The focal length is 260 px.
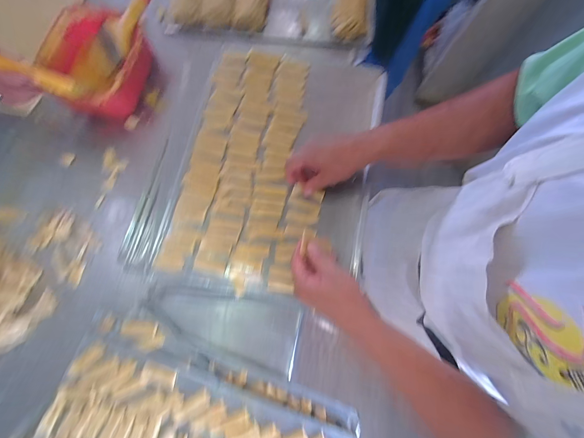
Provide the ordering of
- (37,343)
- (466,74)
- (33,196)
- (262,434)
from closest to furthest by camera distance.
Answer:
(262,434) → (37,343) → (33,196) → (466,74)

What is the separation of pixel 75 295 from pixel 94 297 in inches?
1.33

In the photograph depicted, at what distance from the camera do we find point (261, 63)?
0.49m

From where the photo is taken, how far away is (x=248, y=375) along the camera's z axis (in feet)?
1.32

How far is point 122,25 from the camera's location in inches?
18.78

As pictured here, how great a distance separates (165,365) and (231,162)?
13.53 inches

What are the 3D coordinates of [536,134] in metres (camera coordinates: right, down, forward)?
(1.480, -0.513, 1.545)

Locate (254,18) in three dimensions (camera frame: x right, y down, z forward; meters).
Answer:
(-0.081, -0.433, 0.549)

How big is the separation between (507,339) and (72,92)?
27.23 inches

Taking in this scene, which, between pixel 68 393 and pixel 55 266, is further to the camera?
pixel 55 266

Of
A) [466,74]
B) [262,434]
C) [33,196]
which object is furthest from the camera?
[466,74]

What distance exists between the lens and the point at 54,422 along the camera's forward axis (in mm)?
372

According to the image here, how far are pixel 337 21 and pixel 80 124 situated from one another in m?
0.56

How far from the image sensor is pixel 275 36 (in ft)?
1.79

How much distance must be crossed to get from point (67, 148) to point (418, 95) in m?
1.49

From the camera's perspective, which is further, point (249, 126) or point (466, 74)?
point (466, 74)

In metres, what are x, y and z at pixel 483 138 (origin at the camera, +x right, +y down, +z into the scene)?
(1.145, -0.481, 1.525)

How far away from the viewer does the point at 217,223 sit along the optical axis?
0.42m

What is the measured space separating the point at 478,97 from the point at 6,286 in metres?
1.90

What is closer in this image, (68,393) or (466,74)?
(68,393)

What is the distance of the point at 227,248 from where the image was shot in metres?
0.42

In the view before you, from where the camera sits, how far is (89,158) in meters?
0.49

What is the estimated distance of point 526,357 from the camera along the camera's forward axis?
19.0 cm
